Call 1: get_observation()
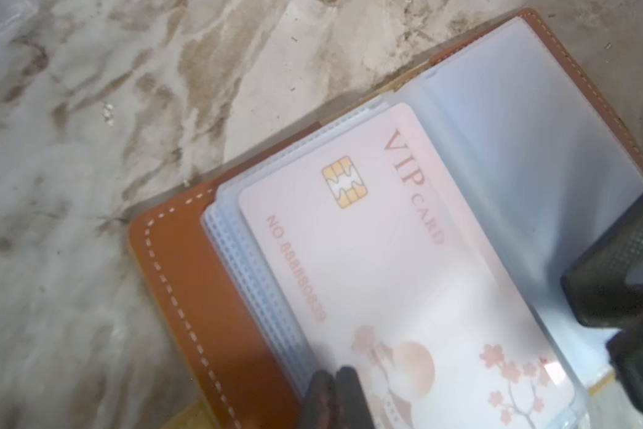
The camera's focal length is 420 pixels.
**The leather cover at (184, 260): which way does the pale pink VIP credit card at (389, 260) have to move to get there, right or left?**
left

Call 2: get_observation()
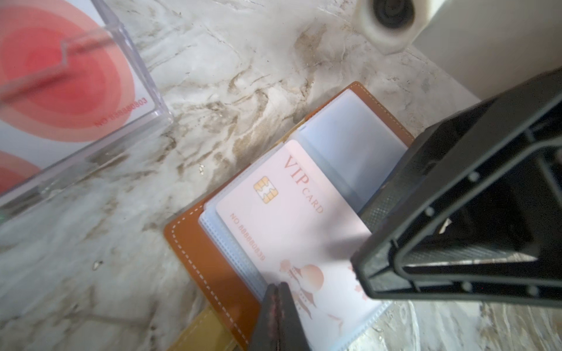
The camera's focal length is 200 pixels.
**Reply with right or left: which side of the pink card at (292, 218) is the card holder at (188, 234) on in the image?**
left

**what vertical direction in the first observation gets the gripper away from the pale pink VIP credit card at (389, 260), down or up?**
down

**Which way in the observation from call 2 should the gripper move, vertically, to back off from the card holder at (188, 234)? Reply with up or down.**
down

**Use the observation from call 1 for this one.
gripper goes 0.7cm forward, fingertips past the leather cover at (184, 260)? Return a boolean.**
false

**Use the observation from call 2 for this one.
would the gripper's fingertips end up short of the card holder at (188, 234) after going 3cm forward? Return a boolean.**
false

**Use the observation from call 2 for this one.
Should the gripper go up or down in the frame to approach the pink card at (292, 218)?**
up

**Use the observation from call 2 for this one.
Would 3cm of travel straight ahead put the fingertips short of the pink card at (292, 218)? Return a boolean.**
false

